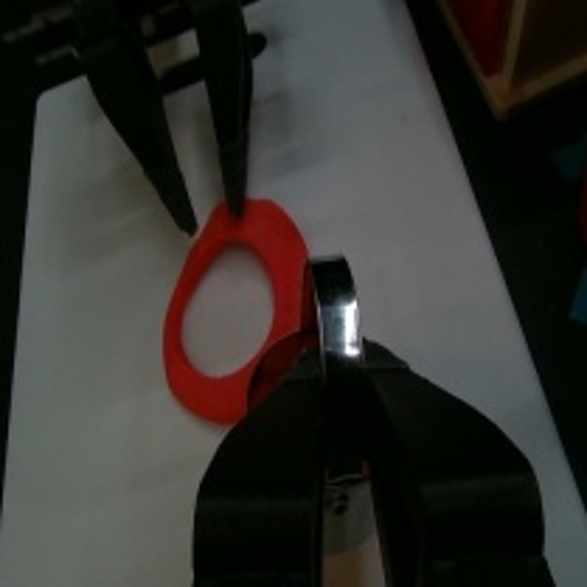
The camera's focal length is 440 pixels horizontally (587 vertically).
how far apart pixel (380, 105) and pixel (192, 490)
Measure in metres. 0.190 m
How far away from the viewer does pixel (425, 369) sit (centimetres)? 20.2 cm
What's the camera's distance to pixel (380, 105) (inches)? 10.2 in
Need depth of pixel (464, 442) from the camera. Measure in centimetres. 7.8 cm
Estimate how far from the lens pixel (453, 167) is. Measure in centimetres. 23.5 cm
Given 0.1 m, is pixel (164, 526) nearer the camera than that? No
